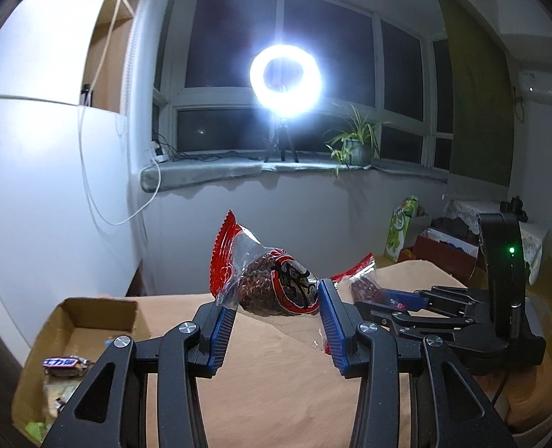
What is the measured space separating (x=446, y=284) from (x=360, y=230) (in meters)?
0.573

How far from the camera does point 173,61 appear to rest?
108.5cm

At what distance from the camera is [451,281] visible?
1.380ft

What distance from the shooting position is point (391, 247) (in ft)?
3.369

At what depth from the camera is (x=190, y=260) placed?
2.605ft

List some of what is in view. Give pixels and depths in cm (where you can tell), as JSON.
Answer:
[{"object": "tan-covered table", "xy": [268, 379], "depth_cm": 24.0}, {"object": "potted plant", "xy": [353, 143], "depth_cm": 80.1}, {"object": "bright ring light", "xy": [286, 78]}, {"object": "open cardboard box", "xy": [72, 313]}, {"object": "chocolate bar", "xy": [64, 365]}]

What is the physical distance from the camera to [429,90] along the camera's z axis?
63.80 inches

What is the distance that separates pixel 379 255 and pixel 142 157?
117.4 cm

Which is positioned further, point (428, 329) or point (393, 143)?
point (393, 143)

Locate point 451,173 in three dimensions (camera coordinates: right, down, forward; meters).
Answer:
(1.013, -0.294, 1.006)

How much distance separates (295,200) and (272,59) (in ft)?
1.795

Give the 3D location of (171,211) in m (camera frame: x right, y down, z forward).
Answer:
(-0.356, -0.043, 0.720)

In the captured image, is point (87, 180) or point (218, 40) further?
point (218, 40)

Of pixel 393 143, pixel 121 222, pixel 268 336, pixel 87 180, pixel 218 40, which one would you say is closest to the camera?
pixel 268 336

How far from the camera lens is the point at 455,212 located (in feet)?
3.511

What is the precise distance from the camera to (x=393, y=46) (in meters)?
1.399

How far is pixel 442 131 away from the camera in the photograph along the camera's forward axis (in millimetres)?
1738

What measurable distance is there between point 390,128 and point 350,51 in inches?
29.70
